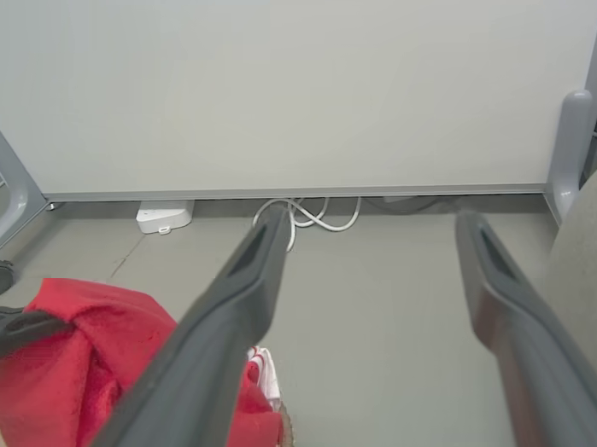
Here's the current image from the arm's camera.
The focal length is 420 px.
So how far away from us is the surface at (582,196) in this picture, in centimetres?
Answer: 31.9 centimetres.
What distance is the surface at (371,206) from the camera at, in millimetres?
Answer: 777 millimetres.
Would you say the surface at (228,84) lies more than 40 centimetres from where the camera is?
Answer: Yes.
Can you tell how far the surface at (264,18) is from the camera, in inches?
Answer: 21.6 inches.
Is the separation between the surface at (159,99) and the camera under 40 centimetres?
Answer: No.
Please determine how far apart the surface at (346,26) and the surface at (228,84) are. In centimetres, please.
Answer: 19.7 centimetres.
